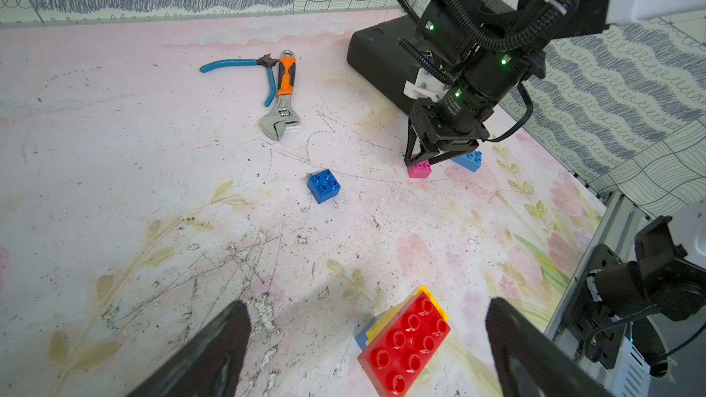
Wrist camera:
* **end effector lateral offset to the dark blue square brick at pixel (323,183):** 6 centimetres to the left
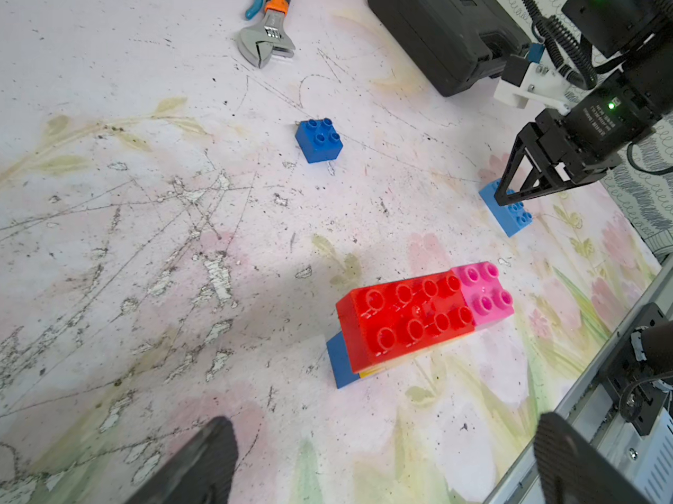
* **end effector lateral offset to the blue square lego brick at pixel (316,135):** 6 centimetres to the left
